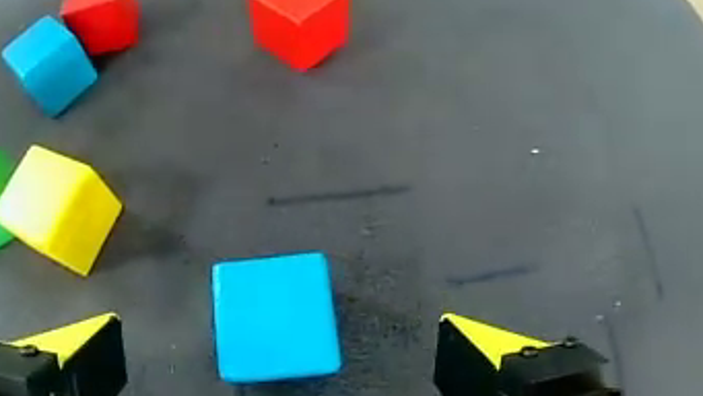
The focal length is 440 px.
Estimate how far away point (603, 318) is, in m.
0.12
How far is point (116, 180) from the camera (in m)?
0.16
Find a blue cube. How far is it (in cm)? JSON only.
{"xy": [273, 314], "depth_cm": 10.4}
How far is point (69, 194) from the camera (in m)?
0.12
